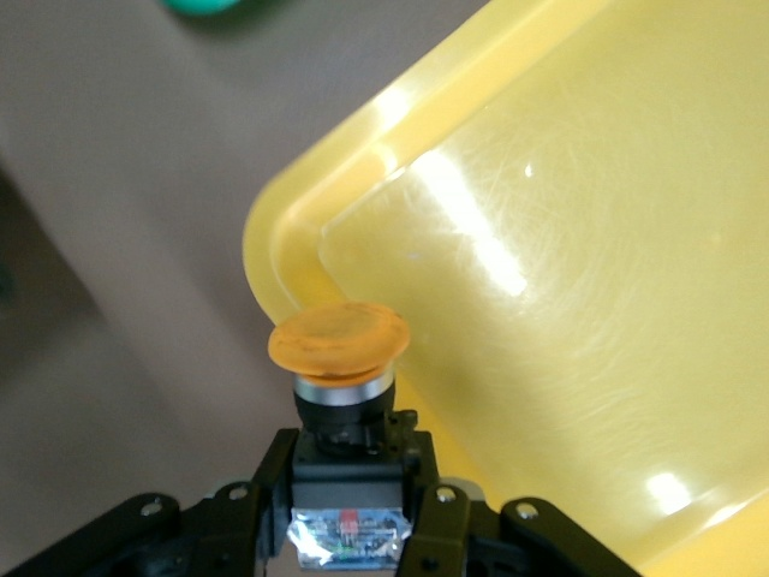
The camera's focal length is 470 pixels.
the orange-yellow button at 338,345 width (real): 0.04 m
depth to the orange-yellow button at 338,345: 0.13 m
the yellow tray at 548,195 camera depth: 0.20 m
